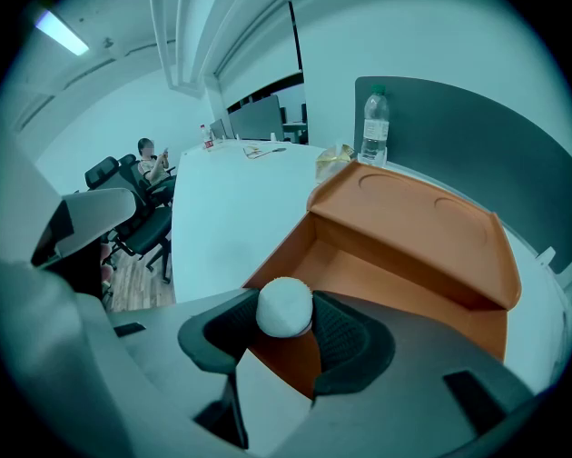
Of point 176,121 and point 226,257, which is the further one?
point 176,121

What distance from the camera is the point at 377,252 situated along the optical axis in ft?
0.45

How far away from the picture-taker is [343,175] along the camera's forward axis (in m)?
0.18

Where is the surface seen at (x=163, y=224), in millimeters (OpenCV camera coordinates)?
(-1022, -28, 937)

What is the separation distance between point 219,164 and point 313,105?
67.0cm

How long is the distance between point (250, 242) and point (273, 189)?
0.17 m

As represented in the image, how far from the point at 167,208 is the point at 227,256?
1.42 metres

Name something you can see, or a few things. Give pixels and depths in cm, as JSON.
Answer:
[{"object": "white ball", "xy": [285, 308], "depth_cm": 9.1}]

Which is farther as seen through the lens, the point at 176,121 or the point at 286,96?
the point at 176,121

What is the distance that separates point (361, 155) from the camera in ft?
1.15

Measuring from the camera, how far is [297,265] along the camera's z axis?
6.92 inches

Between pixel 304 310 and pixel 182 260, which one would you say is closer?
pixel 304 310

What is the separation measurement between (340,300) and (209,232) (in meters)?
0.27

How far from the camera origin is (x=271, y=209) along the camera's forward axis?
0.927 ft

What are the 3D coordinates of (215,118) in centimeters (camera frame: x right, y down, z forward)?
(-110.9, -172.9, 167.7)

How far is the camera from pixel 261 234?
0.23 meters

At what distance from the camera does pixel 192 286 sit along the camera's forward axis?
0.18 metres

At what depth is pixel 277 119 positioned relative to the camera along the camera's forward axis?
0.62 meters
